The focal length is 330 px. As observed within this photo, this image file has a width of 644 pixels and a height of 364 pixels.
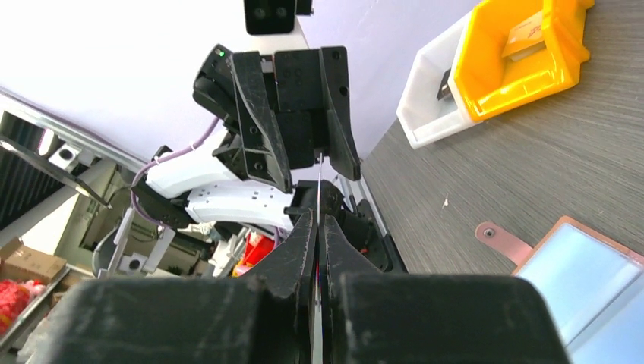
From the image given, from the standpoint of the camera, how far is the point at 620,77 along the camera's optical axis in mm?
317

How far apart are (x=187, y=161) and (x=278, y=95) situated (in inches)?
10.36

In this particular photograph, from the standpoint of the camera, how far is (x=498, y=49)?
0.467m

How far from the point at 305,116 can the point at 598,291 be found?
0.847ft

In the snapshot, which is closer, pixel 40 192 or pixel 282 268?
pixel 282 268

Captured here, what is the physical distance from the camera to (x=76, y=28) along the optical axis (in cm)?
62.8

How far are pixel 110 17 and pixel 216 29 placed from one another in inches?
7.80

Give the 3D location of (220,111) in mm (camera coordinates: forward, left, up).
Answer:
(358, 113, 79)

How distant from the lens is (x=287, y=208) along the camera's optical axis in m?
0.504

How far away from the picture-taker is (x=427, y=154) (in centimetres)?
54.6

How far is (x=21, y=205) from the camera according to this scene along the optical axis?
324.7cm

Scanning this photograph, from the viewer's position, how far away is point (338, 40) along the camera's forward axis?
0.689m

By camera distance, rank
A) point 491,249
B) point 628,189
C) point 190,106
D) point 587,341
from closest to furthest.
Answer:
point 587,341 → point 628,189 → point 491,249 → point 190,106

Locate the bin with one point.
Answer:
(444, 85)

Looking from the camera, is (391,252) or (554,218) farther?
(391,252)

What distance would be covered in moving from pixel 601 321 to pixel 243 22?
69.1cm

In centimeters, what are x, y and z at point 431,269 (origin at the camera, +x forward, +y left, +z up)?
(40.9, -13.5, -10.8)

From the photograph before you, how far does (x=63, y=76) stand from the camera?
2.182 feet
